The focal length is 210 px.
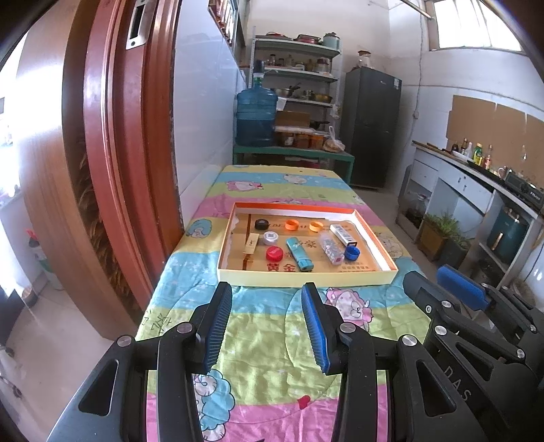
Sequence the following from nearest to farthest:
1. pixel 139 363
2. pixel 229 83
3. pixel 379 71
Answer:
pixel 139 363
pixel 229 83
pixel 379 71

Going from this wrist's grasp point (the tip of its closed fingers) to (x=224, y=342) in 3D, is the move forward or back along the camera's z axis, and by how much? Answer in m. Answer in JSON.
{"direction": "forward", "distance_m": 0.097}

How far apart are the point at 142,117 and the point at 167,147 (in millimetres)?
85

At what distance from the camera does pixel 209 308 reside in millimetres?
92

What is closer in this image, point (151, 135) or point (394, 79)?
point (151, 135)

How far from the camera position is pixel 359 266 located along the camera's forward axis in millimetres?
360

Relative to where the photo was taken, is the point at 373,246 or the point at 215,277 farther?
the point at 373,246

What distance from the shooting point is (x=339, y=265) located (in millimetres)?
362

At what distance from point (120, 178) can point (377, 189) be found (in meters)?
2.69

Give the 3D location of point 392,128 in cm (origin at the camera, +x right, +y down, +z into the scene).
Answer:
(145.5, -122.0, 191.6)

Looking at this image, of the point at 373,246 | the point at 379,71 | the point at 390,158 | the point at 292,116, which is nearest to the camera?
the point at 373,246

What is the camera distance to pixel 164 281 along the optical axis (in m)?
0.30

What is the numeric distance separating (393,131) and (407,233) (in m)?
1.31

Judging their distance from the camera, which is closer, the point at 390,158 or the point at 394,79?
the point at 394,79

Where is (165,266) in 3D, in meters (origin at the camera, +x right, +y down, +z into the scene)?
(-0.182, 0.059, 0.339)

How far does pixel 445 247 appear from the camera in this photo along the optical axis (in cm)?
104.9

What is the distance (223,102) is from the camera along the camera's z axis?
77.0 cm

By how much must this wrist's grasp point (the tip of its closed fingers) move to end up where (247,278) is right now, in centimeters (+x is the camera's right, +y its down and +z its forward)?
(-2.9, 3.2, 16.9)

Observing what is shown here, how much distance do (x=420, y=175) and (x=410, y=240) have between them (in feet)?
1.74

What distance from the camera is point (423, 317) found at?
25.5cm

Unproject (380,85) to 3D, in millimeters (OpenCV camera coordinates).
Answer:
(1228, -1617, 1624)

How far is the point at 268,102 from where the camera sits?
1131mm

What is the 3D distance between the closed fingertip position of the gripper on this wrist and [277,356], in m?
0.14

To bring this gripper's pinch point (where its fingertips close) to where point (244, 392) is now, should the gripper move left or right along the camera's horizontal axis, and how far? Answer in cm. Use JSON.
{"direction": "left", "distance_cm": 2.4}

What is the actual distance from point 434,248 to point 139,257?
5.355 ft

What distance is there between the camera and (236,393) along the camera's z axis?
0.17 meters

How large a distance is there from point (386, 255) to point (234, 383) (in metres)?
0.33
